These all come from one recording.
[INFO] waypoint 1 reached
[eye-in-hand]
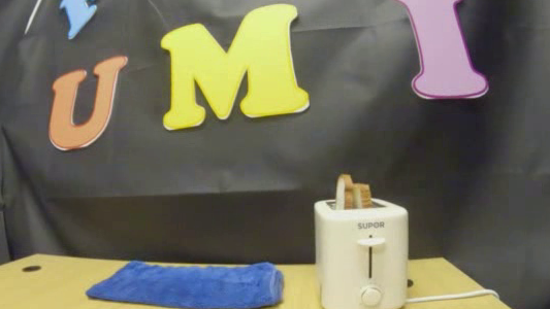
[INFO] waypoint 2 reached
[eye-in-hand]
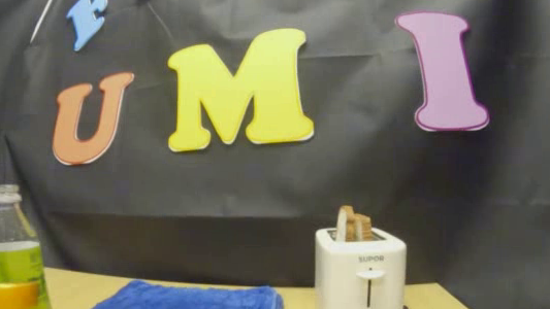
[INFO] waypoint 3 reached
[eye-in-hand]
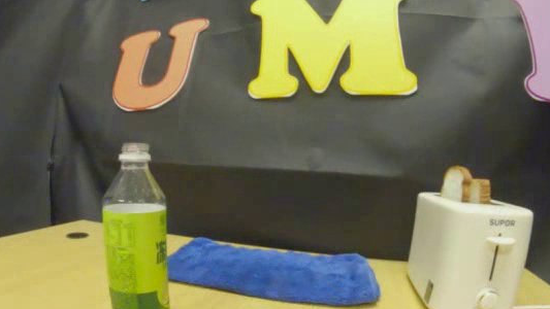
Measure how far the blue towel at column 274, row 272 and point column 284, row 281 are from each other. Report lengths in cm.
3.2

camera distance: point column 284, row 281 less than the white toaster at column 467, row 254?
Nope

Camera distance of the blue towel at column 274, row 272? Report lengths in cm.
46.5

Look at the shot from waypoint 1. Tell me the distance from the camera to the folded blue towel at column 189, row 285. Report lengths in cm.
51.1

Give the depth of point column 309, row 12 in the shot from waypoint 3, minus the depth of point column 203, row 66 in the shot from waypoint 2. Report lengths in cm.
-10.4

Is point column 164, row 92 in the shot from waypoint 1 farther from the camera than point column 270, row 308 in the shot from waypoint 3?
Yep

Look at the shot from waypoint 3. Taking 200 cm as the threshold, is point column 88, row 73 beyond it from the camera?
Nope

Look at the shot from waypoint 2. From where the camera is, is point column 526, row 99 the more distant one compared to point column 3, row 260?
Yep

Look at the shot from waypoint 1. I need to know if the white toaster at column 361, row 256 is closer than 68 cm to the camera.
Yep

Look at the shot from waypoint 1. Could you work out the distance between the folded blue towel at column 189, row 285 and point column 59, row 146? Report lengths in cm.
69.6

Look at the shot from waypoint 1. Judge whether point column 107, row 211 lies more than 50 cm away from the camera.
Yep

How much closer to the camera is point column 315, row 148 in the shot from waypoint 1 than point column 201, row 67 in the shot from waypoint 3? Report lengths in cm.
12.6

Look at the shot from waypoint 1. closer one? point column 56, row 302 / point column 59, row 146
point column 56, row 302

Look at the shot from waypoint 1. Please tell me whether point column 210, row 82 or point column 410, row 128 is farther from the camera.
point column 210, row 82

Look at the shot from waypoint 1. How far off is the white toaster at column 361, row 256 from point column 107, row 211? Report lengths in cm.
66.4

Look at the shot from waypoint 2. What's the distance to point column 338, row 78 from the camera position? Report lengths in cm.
68.9

